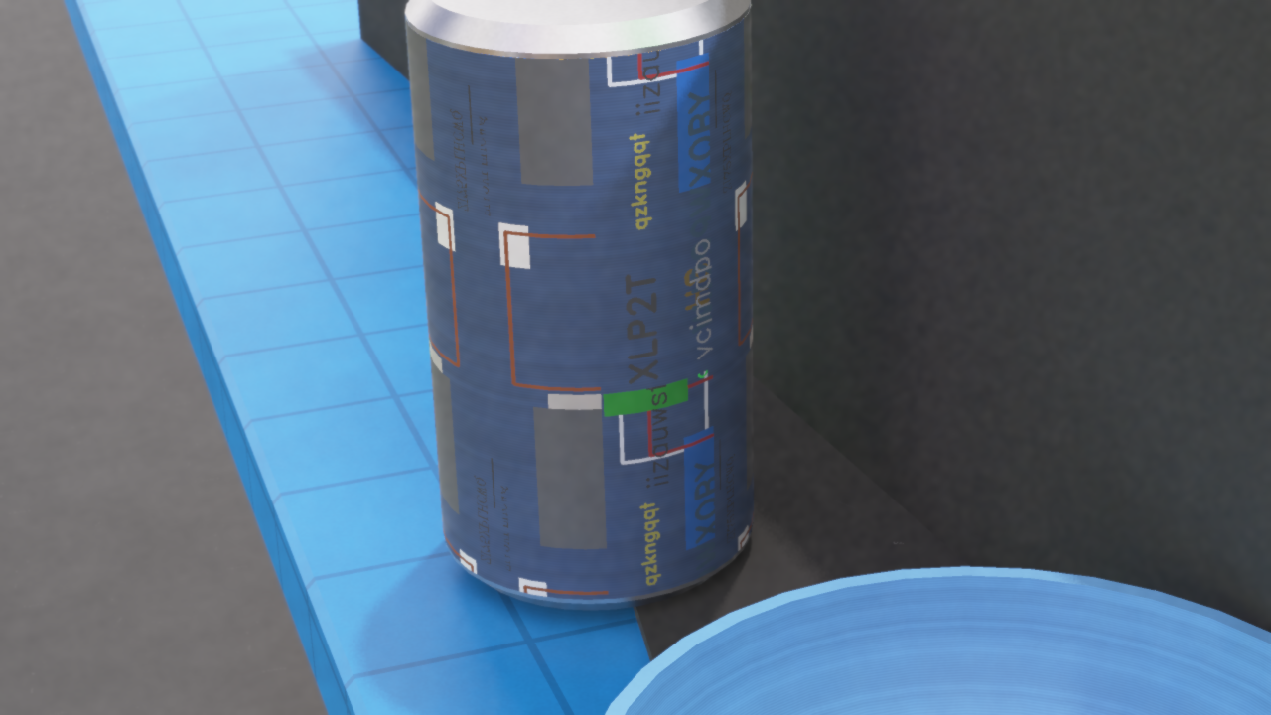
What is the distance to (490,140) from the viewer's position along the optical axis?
0.400 metres

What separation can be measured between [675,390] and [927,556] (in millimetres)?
74

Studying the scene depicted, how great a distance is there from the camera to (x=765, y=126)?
50.5 centimetres

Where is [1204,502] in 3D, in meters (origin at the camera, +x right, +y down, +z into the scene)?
(0.097, 0.025, 0.371)

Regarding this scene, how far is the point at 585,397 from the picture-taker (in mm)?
417

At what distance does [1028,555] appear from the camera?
0.430 meters

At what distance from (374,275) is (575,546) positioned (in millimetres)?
199

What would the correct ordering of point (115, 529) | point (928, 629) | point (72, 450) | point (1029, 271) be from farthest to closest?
point (72, 450)
point (115, 529)
point (1029, 271)
point (928, 629)

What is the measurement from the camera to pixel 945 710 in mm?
375

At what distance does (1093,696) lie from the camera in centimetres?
37.1

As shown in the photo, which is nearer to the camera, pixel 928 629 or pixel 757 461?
pixel 928 629

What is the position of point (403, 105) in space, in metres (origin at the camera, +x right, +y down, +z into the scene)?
(-0.079, -0.086, 0.747)

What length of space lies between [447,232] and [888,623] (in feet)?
0.371

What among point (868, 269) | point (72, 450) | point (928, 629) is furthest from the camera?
point (72, 450)

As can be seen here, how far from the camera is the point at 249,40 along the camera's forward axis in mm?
822

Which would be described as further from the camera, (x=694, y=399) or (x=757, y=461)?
(x=757, y=461)

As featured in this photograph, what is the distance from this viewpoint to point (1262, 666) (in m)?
0.354

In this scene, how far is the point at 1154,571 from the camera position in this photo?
39.0cm

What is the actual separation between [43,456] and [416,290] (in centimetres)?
198.3

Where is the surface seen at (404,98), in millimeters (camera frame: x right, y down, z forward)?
(-80, -89, 754)

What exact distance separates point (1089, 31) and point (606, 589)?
0.476 ft

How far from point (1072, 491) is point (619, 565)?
0.295 ft

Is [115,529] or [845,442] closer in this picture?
[845,442]
